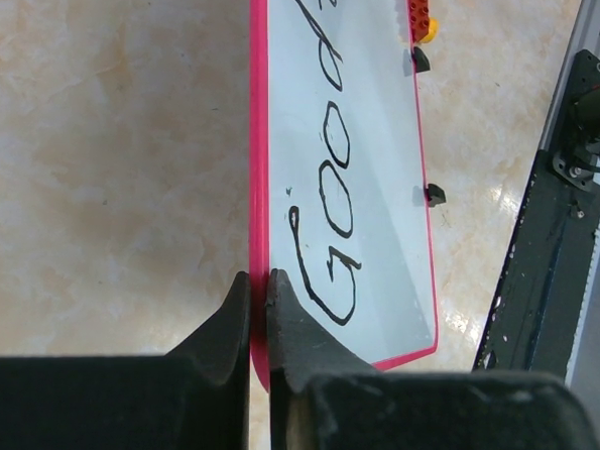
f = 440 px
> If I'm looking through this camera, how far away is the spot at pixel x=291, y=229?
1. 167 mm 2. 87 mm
1. 167 mm
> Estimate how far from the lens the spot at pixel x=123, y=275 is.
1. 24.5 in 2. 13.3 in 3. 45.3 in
2. 13.3 in
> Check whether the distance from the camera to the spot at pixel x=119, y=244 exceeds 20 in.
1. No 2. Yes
1. No
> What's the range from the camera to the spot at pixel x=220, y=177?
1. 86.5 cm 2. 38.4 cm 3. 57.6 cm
2. 38.4 cm
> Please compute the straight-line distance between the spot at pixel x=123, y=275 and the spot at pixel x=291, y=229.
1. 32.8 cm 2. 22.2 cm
2. 22.2 cm
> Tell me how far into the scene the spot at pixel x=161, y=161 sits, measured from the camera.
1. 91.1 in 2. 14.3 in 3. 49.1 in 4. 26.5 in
2. 14.3 in
